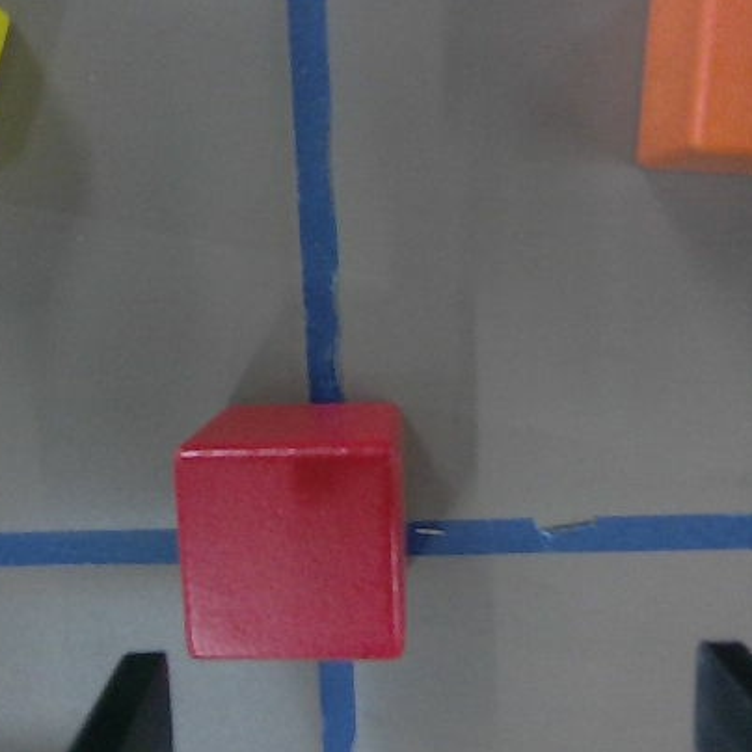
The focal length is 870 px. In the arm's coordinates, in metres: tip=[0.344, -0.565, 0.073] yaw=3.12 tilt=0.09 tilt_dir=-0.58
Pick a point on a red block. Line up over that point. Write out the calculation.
Red block: pixel (291, 510)
Where the gripper would land: (429, 546)
Gap right in the image ≈ -0.029 m
Gap up in the image ≈ 0.022 m
Image right, in the arm's axes = (cos(yaw), sin(yaw)) = (cos(3.12), sin(3.12)) = (-1.000, 0.022)
Image up, in the arm's axes = (-sin(yaw), cos(yaw)) = (-0.022, -1.000)
Move = gap right × image right + gap up × image up = -0.029 × (-1.000, 0.022) + 0.022 × (-0.022, -1.000) = (0.029, -0.023) m
Target = tip + move = (0.344, -0.565) + (0.029, -0.023) = (0.373, -0.588) m
Length of the move = √(0.029² + (-0.023)²) = 0.037 m
Lined up before moving (within 0.02 m)? 0.037 ≥ 0.02, so no
